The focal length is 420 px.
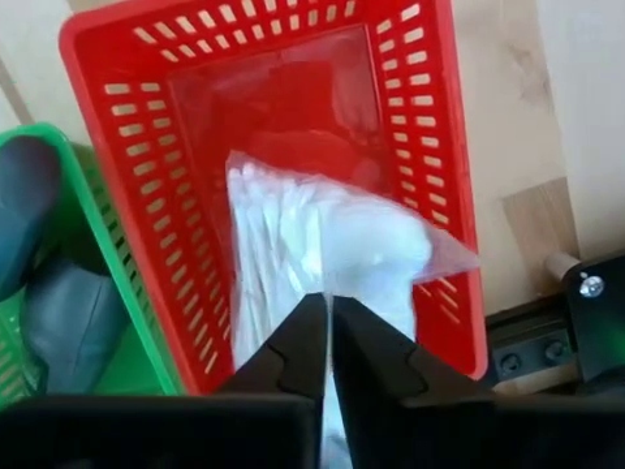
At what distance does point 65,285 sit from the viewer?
15.6 cm

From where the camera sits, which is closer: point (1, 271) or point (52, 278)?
point (1, 271)

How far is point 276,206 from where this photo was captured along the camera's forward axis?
0.446 ft

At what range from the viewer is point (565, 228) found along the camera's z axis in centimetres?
20.5

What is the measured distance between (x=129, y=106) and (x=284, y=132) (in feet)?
0.21

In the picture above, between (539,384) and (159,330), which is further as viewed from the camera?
(539,384)

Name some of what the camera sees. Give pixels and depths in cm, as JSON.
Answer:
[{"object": "red tray", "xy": [443, 196], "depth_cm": 15.2}, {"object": "white crinkly sachet", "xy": [326, 261], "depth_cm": 12.3}]

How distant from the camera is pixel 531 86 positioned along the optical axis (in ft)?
0.60

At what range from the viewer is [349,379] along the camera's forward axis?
84 mm

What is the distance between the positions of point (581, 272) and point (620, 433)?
0.575ft

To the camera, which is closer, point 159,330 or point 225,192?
point 159,330

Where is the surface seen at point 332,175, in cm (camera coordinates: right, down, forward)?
(0.9, -2.7, 19.3)

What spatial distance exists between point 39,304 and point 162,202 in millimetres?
62

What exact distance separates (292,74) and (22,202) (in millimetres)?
113

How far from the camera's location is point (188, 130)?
18.3 cm

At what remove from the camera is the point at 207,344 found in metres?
0.17

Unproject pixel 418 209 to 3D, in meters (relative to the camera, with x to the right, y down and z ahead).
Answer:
(0.043, -0.010, 0.176)

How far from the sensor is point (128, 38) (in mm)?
131
